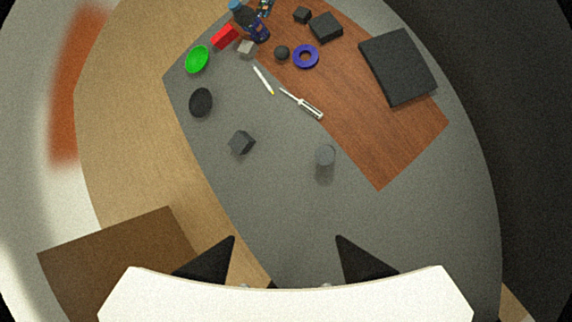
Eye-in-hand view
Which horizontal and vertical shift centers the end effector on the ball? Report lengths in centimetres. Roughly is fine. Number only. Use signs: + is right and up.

-1, +20

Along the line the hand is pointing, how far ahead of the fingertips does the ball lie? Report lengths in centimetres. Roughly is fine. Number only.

40

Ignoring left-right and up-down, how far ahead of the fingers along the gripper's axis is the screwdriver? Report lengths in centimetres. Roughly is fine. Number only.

37

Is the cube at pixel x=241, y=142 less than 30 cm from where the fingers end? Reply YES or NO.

NO

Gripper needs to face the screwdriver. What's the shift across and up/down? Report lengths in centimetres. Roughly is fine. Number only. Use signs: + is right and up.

+5, +7

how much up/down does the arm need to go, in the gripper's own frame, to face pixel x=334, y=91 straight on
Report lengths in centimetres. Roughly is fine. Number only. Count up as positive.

+10

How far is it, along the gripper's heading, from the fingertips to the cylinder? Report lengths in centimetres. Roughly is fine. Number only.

27

